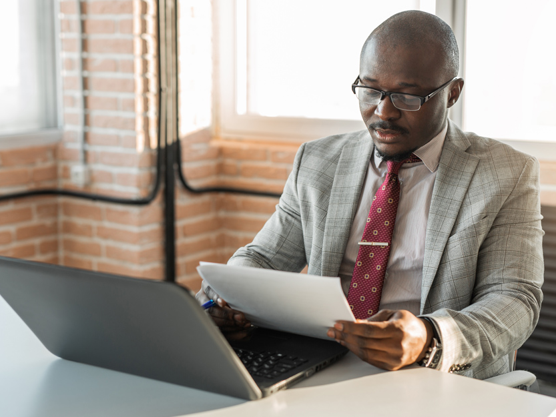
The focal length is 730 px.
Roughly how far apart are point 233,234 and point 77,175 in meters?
0.75

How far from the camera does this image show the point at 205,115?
10.9 feet

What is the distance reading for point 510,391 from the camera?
114cm

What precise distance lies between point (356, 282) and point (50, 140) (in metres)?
2.04

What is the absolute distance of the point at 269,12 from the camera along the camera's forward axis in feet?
10.6

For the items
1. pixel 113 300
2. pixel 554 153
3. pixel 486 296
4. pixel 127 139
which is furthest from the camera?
pixel 127 139

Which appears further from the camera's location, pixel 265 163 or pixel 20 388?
pixel 265 163

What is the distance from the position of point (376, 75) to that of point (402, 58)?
0.07 metres

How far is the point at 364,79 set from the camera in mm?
1710

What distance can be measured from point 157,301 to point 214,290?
1.07 feet

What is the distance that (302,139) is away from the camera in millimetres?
3146

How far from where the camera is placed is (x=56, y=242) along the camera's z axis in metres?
3.39

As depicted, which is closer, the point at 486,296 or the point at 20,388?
the point at 20,388

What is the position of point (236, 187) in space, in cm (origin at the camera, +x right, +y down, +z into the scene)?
(-19, -9, 333)

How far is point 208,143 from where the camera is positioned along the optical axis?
3337 mm

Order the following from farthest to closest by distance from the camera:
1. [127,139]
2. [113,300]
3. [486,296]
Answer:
1. [127,139]
2. [486,296]
3. [113,300]

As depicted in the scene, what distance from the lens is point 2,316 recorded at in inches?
59.9

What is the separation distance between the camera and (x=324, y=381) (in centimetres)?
119

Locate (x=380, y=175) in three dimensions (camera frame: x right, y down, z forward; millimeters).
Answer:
(254, -83, 1822)

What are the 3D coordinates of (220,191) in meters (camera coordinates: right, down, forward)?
(-0.26, -0.08, 3.38)

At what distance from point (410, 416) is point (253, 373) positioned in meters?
0.27

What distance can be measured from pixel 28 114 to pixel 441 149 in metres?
2.16

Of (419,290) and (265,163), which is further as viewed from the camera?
(265,163)
